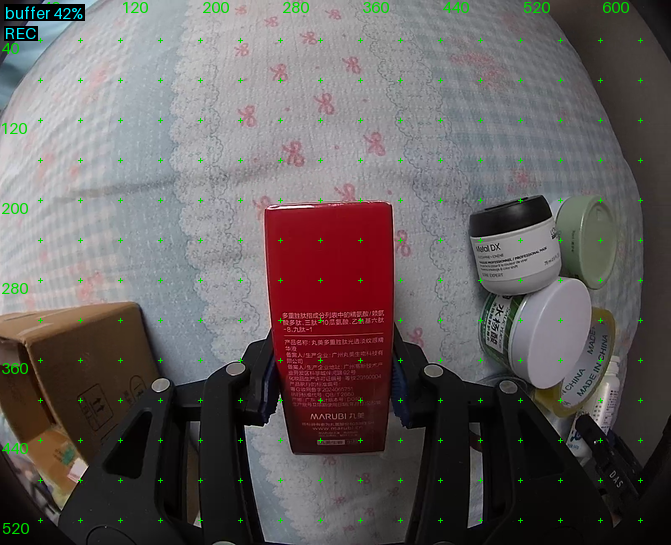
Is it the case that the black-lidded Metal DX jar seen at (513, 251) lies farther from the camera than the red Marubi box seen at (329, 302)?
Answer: yes
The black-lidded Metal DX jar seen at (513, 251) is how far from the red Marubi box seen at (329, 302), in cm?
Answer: 9.8
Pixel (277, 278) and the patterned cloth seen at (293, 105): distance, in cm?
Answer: 11.7
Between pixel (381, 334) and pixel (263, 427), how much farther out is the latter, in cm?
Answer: 7.0
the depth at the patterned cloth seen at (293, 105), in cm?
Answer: 13.7
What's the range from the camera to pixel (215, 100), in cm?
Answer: 13.4
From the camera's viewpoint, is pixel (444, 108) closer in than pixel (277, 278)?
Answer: no
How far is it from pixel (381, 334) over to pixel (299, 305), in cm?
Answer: 2.7
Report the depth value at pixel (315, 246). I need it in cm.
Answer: 7.5
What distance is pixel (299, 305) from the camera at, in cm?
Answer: 7.7
